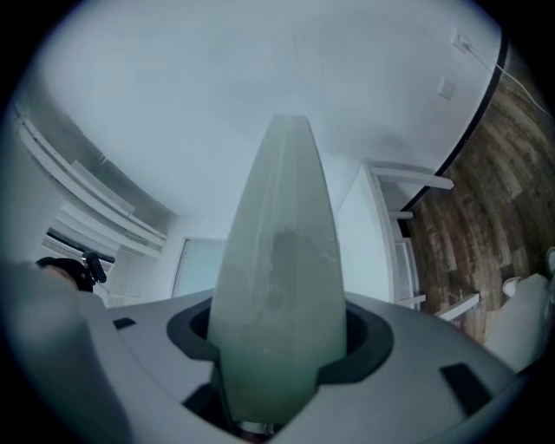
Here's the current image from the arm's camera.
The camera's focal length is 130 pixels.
Tell me the distance between the camera and the surface at (399, 240). around 37.9 inches
Tell me the distance between the camera and the surface at (258, 123). around 21.0 inches
Tell me the distance between the camera and the surface at (225, 191). around 39.7 inches
Tell me the distance between the camera and the surface at (217, 203). around 46.3 inches
Tell me the distance between the camera and the surface at (365, 193). around 22.6 inches
Tell me the distance between the camera and the surface at (174, 201). around 46.7 inches
How far apart, point to point, are the surface at (399, 240) and the surface at (174, 201)? around 90.1 inches
